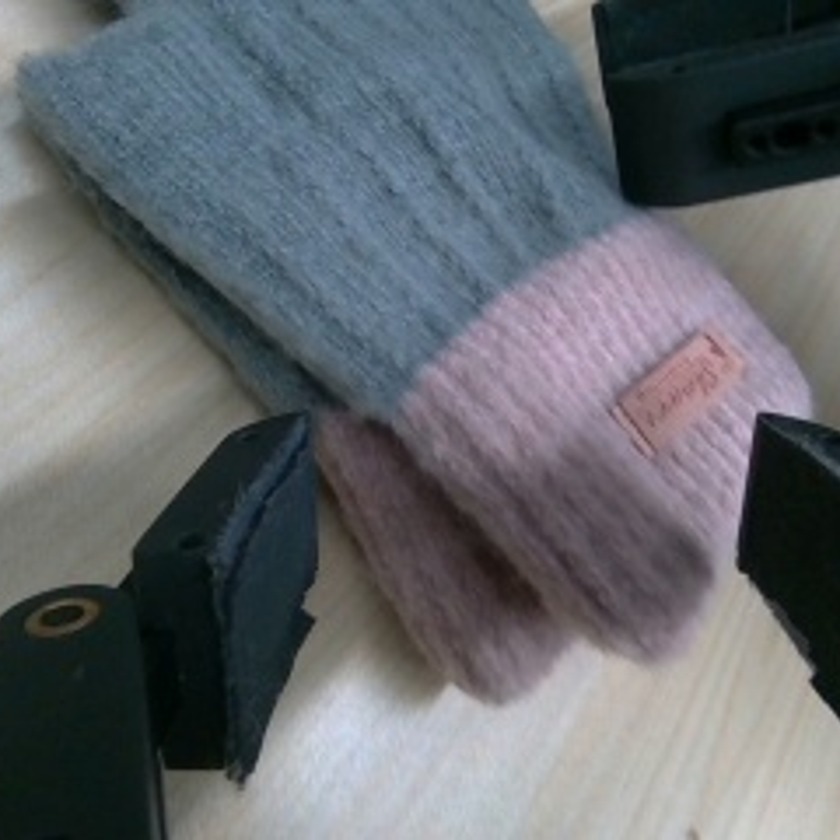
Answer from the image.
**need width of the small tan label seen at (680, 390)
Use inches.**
0.5 inches

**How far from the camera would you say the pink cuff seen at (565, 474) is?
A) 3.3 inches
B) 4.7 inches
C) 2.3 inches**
B

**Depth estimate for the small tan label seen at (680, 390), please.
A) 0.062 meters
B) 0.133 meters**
B

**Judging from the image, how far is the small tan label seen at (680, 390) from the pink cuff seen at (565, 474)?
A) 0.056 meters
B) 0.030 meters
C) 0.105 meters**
B

